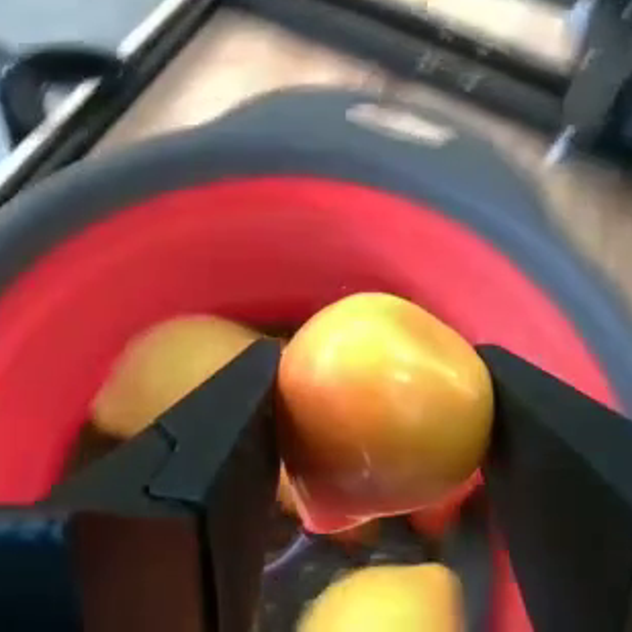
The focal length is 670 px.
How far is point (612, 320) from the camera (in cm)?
18.3
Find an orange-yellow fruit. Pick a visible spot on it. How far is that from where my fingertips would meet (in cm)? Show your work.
Where the fingertips would meet: pixel (378, 385), depth ≈ 11.0 cm
Orange-yellow fruit: pixel (383, 379), depth ≈ 8.5 cm
Forward = object depth - fingertip depth = 8.5 - 11.0 = -2.5 cm
Right of the fingertips ≈ -0.2 cm
Down from the fingertips ≈ -0.5 cm
Straight-line distance = √(forward² + right² + down²) = √((-2.5)² + (-0.2)² + (-0.5)²) = 2.6 cm
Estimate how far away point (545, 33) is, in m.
0.61
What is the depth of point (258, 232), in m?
0.21
